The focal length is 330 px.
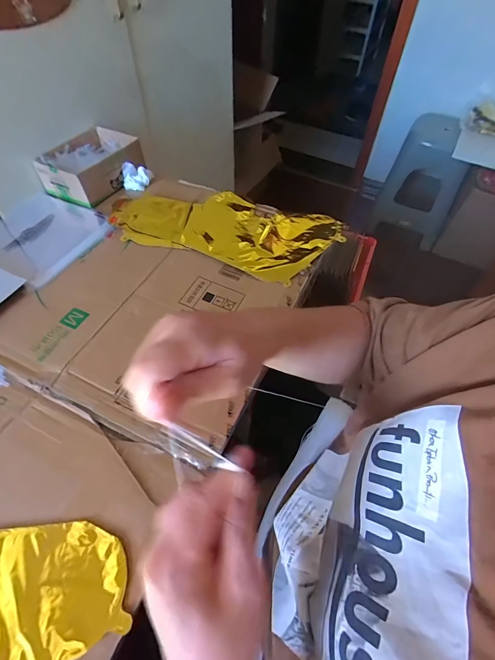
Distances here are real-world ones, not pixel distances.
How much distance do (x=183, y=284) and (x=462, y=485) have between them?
46.5cm

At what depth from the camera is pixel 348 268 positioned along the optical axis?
37.37 inches

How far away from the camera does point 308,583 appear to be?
265mm

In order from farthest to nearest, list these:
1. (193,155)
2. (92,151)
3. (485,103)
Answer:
(485,103), (193,155), (92,151)

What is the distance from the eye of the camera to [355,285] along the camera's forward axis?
0.976 m

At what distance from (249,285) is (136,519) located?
1.220 ft

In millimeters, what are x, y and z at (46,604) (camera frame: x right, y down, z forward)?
(-190, 258, 310)

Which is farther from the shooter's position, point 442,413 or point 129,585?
point 129,585

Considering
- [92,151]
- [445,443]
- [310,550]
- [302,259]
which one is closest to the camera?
[445,443]

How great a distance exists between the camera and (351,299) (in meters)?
1.003

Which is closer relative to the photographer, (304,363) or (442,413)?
(442,413)

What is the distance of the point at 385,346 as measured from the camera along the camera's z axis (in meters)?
0.320

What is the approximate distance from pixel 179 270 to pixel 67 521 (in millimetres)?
393

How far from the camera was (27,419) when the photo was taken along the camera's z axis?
0.412 metres

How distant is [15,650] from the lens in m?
0.292

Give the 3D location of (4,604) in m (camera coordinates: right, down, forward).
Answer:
(-0.230, 0.258, 0.311)

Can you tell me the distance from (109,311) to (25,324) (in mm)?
123

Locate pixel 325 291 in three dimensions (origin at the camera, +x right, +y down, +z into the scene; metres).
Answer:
(0.229, -0.113, 0.950)

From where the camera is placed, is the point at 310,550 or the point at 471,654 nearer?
the point at 471,654

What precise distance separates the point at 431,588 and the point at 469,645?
0.102 feet

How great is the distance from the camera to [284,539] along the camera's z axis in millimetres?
345

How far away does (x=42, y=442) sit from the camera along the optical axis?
0.397 metres

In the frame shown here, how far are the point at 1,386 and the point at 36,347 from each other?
0.067 meters
